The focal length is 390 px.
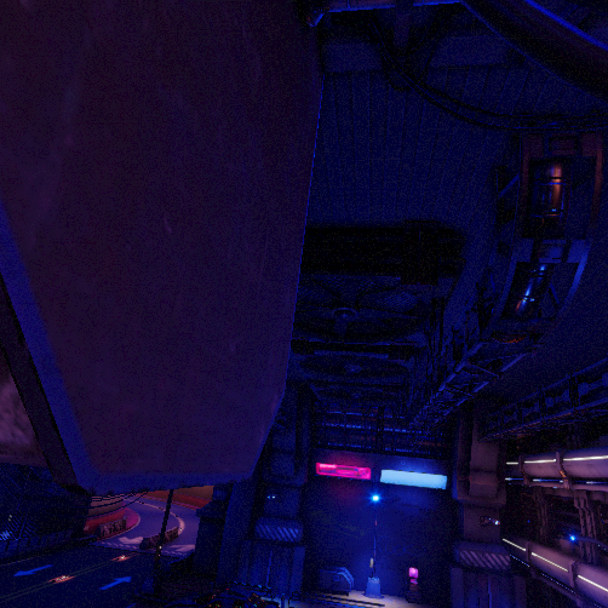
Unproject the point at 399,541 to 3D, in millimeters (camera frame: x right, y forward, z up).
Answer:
(6616, 25715, -16529)

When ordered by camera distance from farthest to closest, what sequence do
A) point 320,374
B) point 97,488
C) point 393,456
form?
point 393,456 > point 320,374 > point 97,488

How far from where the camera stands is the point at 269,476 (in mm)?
25821

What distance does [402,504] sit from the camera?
2662 centimetres

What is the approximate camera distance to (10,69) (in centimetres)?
91

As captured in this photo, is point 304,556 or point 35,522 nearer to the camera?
point 304,556

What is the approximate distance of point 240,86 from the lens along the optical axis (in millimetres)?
2280

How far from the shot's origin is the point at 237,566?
23.4 meters

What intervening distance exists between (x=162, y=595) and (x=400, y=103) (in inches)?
1035

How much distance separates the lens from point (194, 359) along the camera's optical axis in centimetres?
179

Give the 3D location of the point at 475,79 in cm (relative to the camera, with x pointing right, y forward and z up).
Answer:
(237, 543, 307)

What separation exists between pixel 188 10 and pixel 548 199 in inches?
222

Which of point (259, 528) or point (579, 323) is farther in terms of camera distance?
point (259, 528)

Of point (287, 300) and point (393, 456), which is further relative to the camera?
point (393, 456)

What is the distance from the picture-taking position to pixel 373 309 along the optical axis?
34.9 ft

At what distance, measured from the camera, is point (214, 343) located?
79.4 inches

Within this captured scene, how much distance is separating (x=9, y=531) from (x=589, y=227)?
38268 millimetres

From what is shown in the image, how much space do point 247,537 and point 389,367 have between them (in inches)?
634

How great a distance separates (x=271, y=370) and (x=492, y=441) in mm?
23792

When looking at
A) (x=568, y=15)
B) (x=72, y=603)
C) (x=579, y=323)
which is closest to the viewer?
(x=568, y=15)

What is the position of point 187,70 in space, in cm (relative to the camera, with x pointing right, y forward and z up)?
(-48, 168, 96)

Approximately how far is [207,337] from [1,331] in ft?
3.35

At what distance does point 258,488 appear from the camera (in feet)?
90.7
